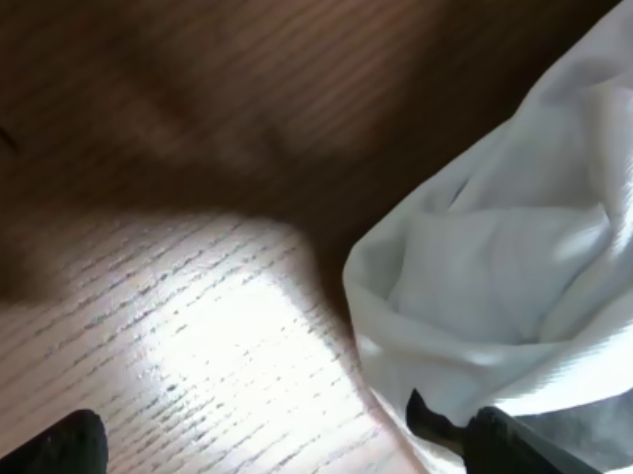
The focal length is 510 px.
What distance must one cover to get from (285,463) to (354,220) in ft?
0.259

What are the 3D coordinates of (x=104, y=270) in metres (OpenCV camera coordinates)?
(-0.051, 0.008, 0.120)

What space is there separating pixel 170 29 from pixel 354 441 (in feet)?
0.433

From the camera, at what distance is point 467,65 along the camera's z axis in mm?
145

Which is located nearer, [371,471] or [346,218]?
[346,218]

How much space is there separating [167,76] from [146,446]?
9.8cm

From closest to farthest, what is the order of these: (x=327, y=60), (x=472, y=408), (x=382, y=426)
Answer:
(x=472, y=408) < (x=327, y=60) < (x=382, y=426)

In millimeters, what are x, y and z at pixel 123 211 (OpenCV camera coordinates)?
(-46, -6, 119)

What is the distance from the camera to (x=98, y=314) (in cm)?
12.2

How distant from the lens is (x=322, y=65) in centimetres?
12.9

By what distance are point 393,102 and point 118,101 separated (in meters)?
0.070

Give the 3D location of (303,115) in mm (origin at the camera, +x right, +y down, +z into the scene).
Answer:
(-3, -31, 130)

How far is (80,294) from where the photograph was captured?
4.69 inches

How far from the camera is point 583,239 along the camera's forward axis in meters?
0.109

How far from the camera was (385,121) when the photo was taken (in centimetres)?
13.9

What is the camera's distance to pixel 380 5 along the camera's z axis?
131mm

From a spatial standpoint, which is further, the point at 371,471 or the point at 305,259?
the point at 371,471

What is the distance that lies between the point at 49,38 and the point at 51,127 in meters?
0.018

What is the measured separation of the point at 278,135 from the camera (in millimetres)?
129

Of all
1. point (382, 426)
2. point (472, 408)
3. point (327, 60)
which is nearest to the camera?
point (472, 408)

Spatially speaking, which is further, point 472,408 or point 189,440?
point 189,440

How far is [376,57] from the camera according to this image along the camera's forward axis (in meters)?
0.133
